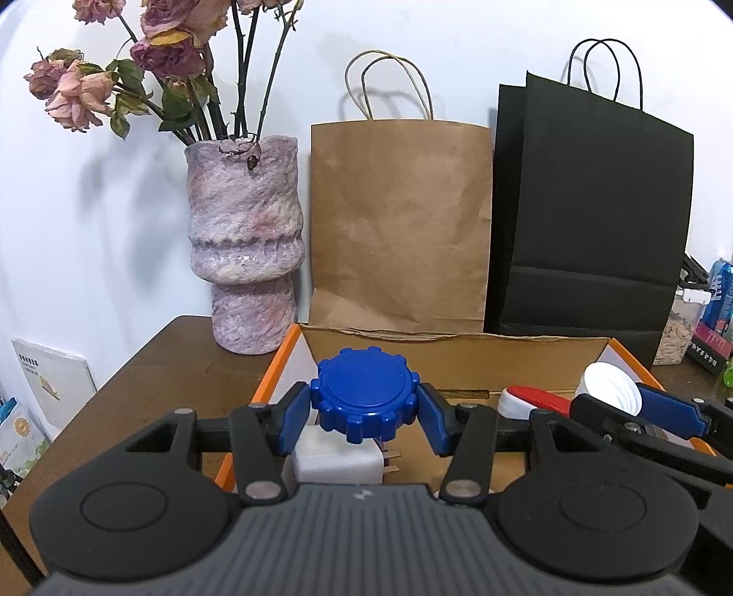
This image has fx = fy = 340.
**Question:** How far is the surface at (166,83) from me, looking through this camera?
1) 12.2 centimetres 2) 25.7 centimetres
**Answer:** 2

**Question:** How distant is the surface at (413,144) from the blue ridged lid at (365,394)?
1) 27.9 centimetres 2) 19.0 centimetres 3) 41.1 centimetres
**Answer:** 1

**Question:** What depth would a depth sensor at the camera report for the blue ridged lid at (365,394)?
1) 24.4 centimetres 2) 8.5 centimetres 3) 5.0 centimetres 4) 14.4 centimetres
**Answer:** 4

**Question:** Camera-to-open cardboard box at (458,351) range?
1) 30.6 centimetres 2) 6.8 centimetres 3) 14.4 centimetres 4) 3.2 centimetres
**Answer:** 1

**Question:** Estimate the distance that separates the brown table at (151,381) and the open cardboard box at (458,351).
1) 154.2 centimetres 2) 336.9 centimetres 3) 32.3 centimetres 4) 70.6 centimetres
**Answer:** 3

**Question:** From the viewpoint of this shot, is the brown table at (151,381) under 13 centimetres away?
1) Yes 2) No
**Answer:** 2

